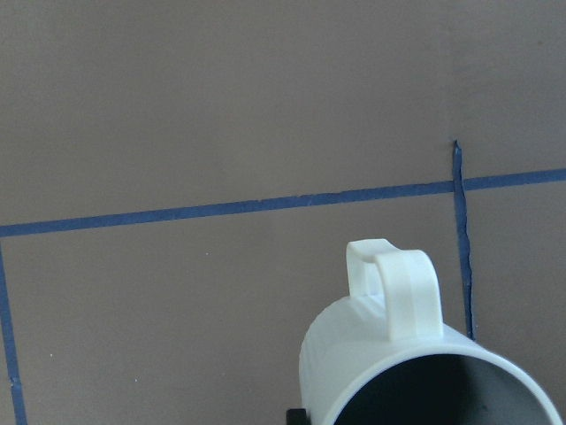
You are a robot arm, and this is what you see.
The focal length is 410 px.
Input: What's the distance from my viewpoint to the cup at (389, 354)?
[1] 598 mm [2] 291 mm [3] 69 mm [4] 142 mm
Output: [4]
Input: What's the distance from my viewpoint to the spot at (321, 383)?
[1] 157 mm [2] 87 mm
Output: [1]
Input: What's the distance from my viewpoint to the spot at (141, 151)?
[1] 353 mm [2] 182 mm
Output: [1]
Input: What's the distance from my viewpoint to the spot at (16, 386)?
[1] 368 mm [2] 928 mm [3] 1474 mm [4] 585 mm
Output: [1]
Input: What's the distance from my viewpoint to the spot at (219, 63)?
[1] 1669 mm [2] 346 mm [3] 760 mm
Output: [2]
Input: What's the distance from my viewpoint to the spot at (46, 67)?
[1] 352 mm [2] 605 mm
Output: [1]
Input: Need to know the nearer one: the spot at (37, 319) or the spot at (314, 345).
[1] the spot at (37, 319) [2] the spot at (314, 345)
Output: [2]
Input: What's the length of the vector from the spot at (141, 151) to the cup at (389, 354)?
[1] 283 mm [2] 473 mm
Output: [1]
